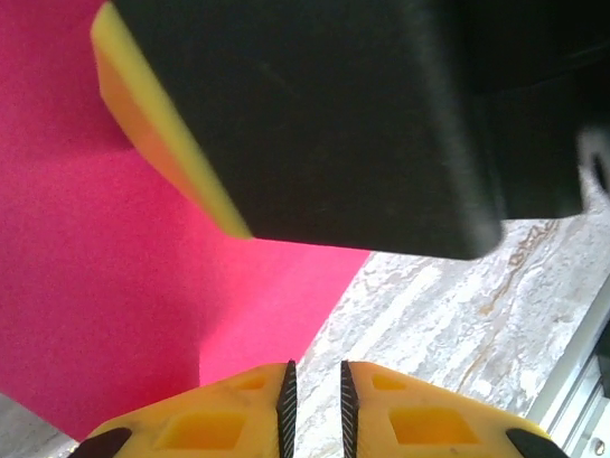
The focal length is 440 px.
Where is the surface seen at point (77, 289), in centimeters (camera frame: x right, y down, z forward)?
(-4.6, 1.2, 9.0)

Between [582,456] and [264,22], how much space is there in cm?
33.8

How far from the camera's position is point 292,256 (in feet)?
0.40

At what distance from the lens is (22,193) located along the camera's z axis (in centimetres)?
8.2

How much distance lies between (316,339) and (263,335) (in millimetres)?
19

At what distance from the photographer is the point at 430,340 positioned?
165 millimetres

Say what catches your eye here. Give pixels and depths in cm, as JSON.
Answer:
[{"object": "paper", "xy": [61, 242], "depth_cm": 8.7}]

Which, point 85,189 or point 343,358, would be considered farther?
point 343,358

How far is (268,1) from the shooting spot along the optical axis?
0.04 meters

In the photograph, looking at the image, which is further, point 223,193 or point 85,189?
point 85,189

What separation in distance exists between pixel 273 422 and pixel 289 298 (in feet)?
0.19

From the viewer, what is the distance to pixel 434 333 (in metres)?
0.17

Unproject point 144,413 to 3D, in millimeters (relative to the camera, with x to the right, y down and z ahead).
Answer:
(-24, 28, 67)

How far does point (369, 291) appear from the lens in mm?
141

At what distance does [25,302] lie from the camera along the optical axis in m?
0.09

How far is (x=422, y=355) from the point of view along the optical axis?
0.16m

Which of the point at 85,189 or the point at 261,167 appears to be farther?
the point at 85,189
